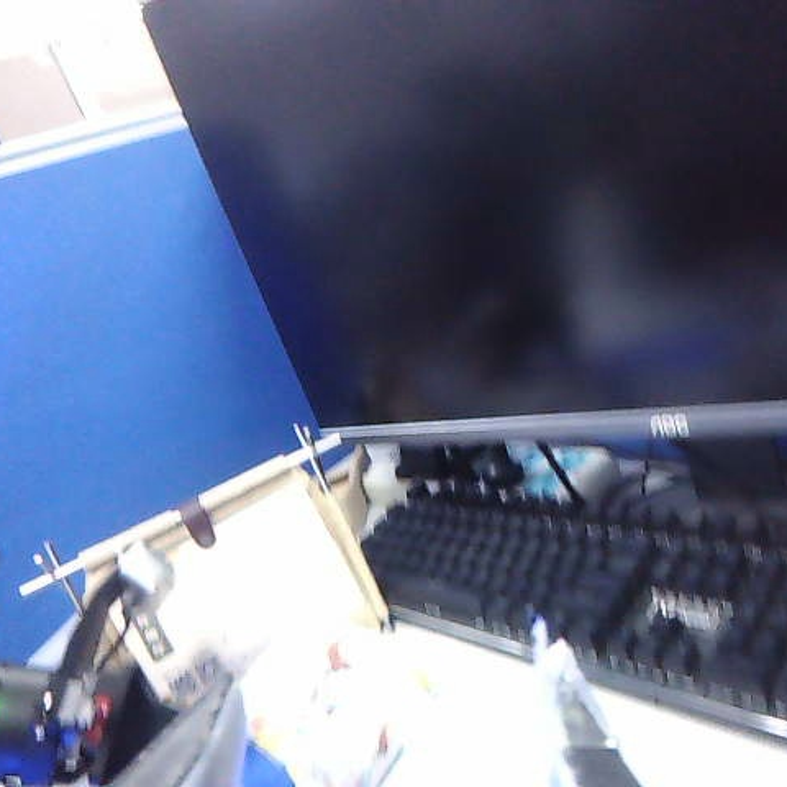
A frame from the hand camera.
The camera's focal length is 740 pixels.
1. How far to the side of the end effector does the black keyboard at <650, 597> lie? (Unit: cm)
right by 12.1 centimeters
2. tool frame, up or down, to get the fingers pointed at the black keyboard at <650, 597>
down
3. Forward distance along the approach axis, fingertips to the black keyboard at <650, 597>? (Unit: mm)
274 millimeters
